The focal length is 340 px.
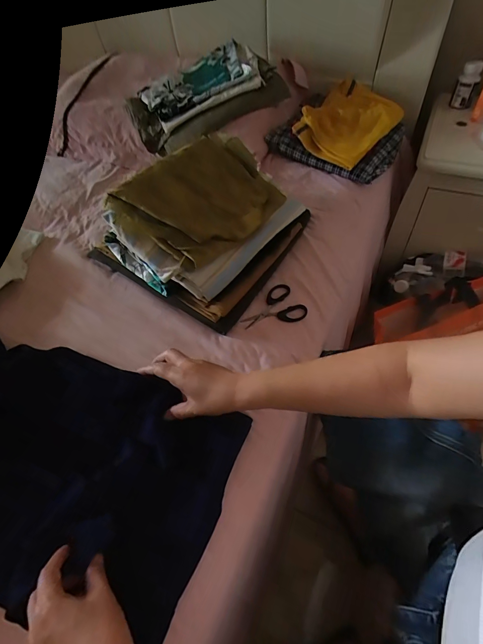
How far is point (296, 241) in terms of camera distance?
2.058 feet

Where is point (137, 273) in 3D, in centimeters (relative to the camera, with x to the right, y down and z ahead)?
(-17.1, -7.9, 56.3)

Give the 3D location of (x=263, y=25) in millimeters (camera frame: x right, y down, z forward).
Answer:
(49, -659, 764)

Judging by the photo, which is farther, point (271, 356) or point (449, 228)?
point (449, 228)

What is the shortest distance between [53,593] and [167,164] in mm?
533

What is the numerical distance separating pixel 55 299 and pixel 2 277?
0.322 feet

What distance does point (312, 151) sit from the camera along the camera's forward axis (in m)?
0.736

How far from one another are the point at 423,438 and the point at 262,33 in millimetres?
894

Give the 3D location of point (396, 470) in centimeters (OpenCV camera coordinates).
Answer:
(20.3, 19.5, 45.0)

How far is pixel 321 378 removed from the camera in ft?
1.192

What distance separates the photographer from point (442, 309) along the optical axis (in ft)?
2.434

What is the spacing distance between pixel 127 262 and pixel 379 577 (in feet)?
2.110

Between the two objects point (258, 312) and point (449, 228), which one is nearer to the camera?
point (258, 312)

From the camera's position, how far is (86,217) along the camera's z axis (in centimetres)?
67.8

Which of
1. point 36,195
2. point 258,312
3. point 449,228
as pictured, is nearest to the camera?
point 258,312

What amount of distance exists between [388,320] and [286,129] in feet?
1.534

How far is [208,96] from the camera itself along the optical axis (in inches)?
27.47

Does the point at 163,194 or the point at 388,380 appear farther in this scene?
the point at 163,194

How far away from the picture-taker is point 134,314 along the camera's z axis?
21.28 inches

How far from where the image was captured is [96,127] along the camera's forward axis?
0.750 m

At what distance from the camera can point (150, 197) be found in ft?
1.635

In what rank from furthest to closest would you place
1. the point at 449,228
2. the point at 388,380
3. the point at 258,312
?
the point at 449,228 > the point at 258,312 > the point at 388,380

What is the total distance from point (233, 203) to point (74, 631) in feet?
1.690
